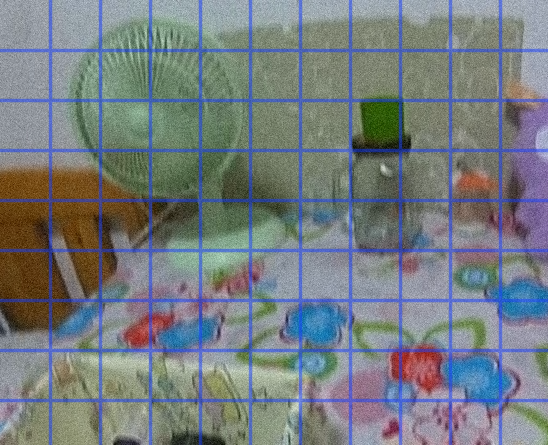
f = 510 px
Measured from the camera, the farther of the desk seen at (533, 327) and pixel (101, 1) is pixel (101, 1).
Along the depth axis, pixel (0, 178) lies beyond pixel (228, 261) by 10 inches.
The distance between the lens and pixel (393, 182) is 23 inches.
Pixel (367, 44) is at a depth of 26 inches.
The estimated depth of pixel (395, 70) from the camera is 26 inches.
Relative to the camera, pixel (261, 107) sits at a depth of 29 inches.
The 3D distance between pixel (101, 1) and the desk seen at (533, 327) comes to 30 inches.
